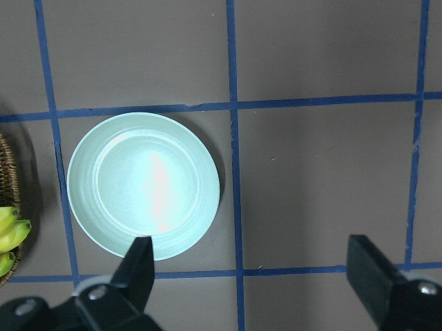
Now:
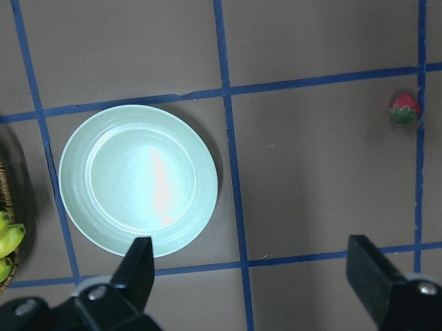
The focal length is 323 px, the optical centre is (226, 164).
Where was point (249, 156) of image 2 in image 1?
[251, 169]
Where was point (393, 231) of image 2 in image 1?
[385, 249]
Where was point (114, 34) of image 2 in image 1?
[131, 45]
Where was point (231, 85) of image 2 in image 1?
[239, 99]
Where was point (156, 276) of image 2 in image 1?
[155, 279]
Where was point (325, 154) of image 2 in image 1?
[324, 171]
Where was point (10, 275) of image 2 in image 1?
[11, 269]
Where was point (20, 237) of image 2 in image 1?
[25, 233]
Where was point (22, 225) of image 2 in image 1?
[28, 221]
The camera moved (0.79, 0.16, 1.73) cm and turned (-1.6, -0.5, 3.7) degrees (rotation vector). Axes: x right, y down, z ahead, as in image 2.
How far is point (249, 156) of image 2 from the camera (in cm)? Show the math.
Match in image 1: (251, 169)
Lens distortion: small
With the camera's turn undone = (251, 169) rotated by (1.6, 0.5, -3.7) degrees = (254, 158)
Parallax in x = 254 − 249 = 5 px, too small to triangulate
Estimated depth ≈ 41.9 cm
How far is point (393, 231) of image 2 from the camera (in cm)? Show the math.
Match in image 1: (385, 249)
Lens distortion: small
With the camera's turn undone = (385, 249) rotated by (1.6, 0.5, -3.7) degrees = (392, 229)
Parallax in y = 229 − 231 = -2 px, too small to triangulate
Estimated depth ≈ 43.9 cm
